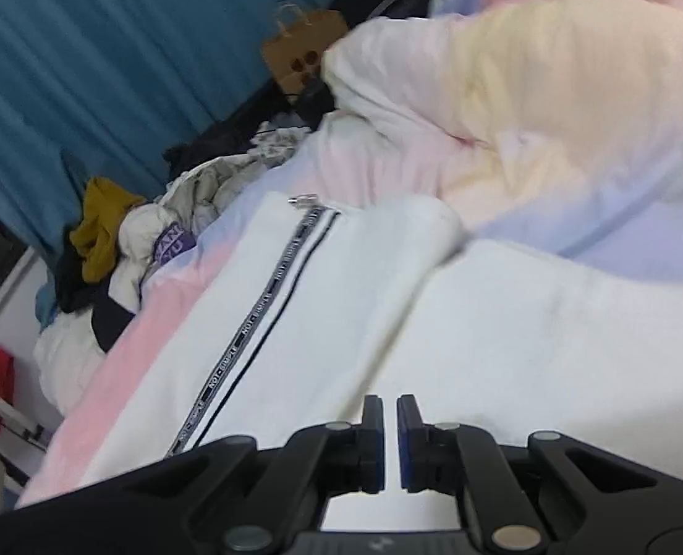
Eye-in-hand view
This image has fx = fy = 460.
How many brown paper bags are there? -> There is one brown paper bag.
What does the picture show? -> A black gripper is held over a white garment spread out on a bed with pastel-coloured bedding.
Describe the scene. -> A white garment with a dark lettered stripe down its side lies on pastel bedding, with the black jaws of a gripper in front of it. Beyond the bed is a pile of clothes in white, grey, black and mustard yellow. A blue curtain hangs behind, and a brown paper bag with handles sits near the top.
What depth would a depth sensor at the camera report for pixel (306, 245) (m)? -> 0.429 metres
